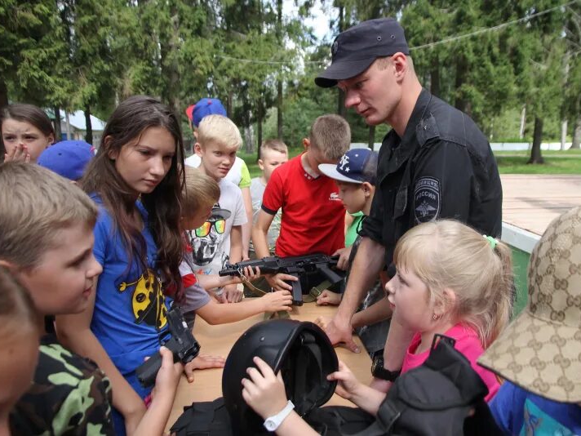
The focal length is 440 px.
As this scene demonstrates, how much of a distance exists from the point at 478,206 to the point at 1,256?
1618 mm

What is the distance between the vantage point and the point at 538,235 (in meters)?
2.93

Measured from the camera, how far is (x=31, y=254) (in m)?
1.11

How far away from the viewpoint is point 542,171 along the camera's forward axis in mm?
15241

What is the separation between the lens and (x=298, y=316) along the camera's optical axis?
95.3 inches

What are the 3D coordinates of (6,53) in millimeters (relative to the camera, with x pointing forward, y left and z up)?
(13681, 8856, 5135)

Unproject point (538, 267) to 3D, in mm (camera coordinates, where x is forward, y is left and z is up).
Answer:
(922, -524, -104)

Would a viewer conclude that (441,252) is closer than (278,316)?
Yes

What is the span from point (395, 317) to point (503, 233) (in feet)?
6.53

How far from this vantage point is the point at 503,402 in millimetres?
1199

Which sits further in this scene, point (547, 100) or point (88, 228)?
point (547, 100)

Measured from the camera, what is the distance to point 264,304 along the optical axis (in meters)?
2.23

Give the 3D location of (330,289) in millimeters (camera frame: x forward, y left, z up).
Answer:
(2902, -268, -474)

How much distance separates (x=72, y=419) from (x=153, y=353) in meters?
0.70

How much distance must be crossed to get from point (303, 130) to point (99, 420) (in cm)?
4584

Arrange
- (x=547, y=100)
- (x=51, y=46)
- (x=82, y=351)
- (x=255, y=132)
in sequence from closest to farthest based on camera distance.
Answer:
(x=82, y=351) < (x=51, y=46) < (x=547, y=100) < (x=255, y=132)

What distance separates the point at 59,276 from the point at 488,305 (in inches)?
51.6

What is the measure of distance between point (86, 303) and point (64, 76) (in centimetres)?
1668

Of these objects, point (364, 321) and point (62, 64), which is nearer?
point (364, 321)

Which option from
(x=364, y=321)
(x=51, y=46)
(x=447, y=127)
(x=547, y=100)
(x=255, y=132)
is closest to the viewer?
(x=447, y=127)

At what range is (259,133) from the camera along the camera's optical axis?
25769mm

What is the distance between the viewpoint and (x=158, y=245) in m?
1.87

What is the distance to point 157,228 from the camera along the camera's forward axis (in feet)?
6.34
